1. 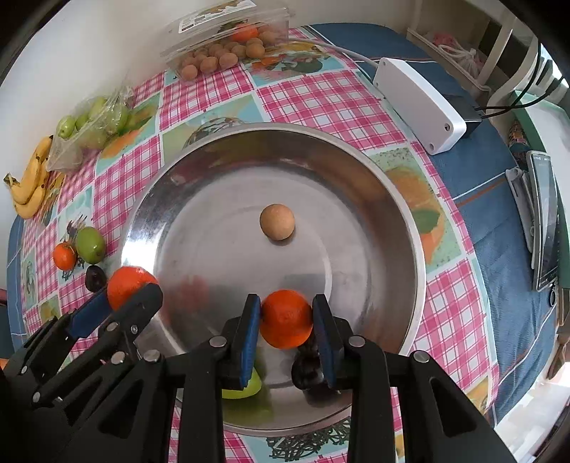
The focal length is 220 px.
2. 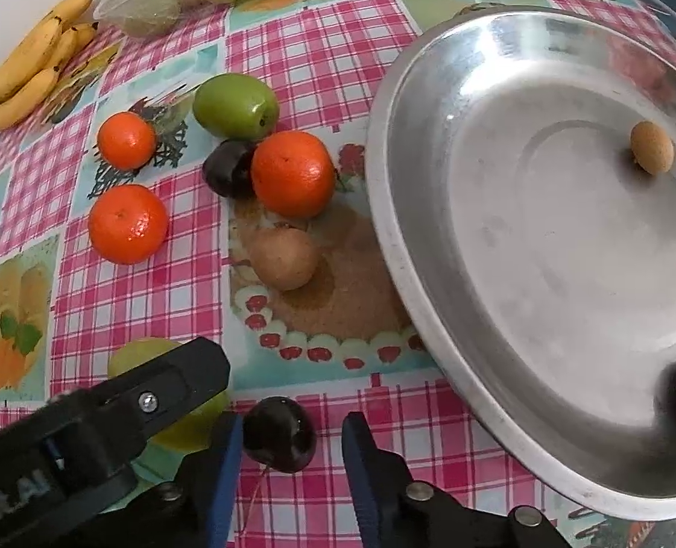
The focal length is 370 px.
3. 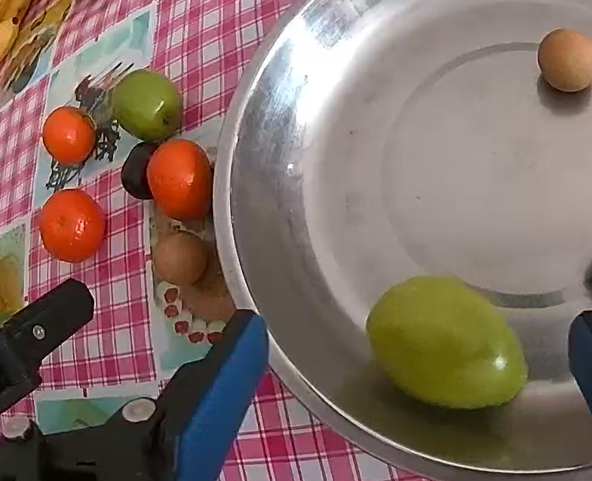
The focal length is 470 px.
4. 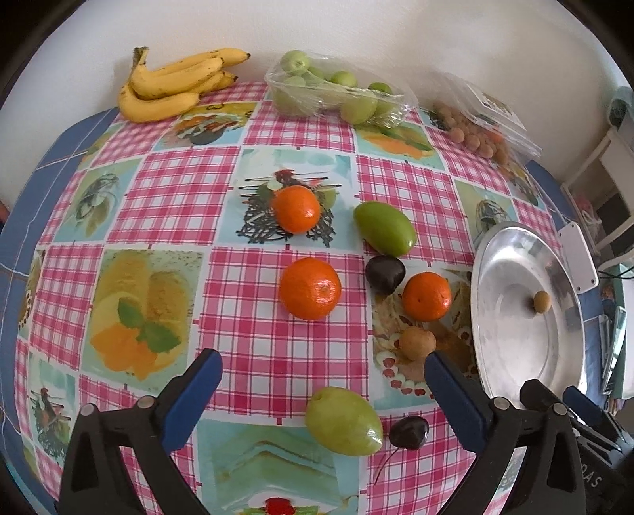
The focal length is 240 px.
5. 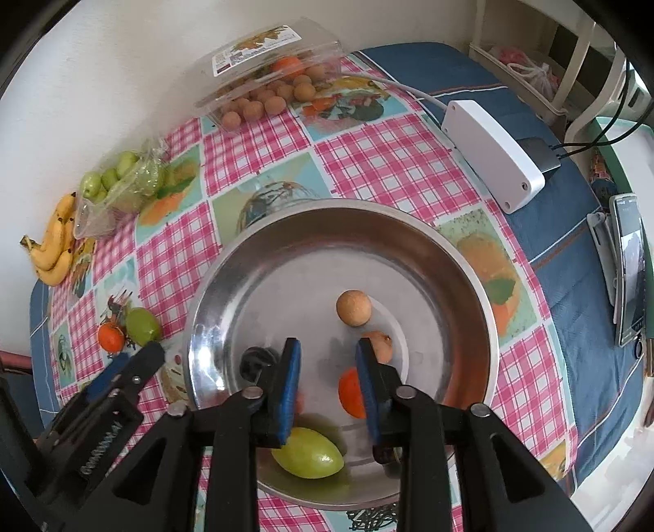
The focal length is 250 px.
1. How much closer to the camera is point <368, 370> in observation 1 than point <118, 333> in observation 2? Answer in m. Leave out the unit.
0.101
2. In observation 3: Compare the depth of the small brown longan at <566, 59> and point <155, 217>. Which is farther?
point <155, 217>
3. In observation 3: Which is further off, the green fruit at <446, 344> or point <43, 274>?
point <43, 274>
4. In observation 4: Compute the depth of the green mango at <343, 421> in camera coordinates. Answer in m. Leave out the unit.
0.120
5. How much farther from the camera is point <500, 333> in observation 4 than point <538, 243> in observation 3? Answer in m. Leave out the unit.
0.034
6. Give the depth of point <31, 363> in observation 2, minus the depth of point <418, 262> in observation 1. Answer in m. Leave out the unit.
0.050
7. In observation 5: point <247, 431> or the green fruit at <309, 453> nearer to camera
point <247, 431>
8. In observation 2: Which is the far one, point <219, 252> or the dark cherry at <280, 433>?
point <219, 252>
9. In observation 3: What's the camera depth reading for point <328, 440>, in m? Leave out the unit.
0.174
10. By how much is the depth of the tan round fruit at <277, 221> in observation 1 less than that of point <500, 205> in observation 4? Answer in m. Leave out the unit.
0.106
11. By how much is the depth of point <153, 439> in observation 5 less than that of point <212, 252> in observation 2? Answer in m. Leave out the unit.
0.117
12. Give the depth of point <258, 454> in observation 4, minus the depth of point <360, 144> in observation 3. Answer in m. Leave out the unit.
-0.066
